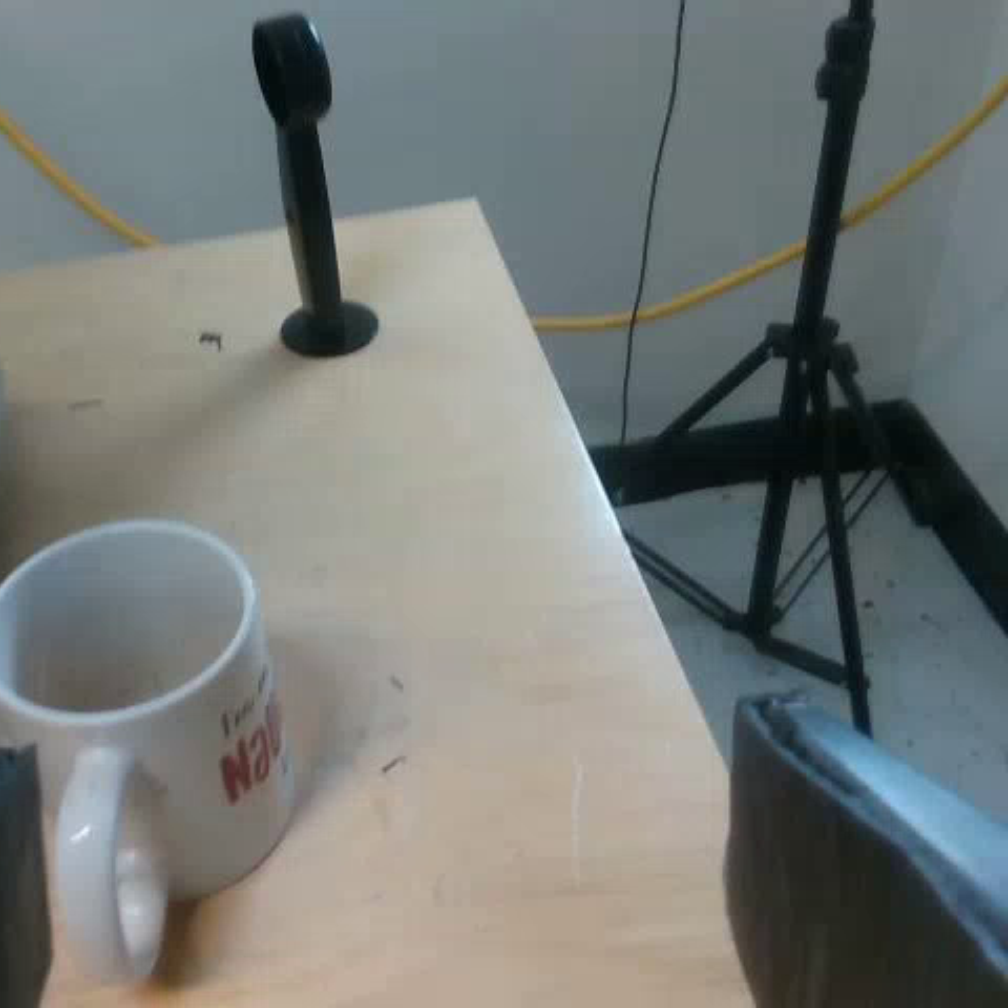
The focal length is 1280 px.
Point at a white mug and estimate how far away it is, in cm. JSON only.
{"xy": [122, 660], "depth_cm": 43.6}
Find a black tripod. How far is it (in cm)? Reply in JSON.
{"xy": [813, 358], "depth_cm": 120.9}
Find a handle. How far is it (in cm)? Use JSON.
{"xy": [110, 872], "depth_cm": 33.8}
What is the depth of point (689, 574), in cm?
161.7
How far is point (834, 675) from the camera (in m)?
1.440
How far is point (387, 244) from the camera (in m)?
0.722
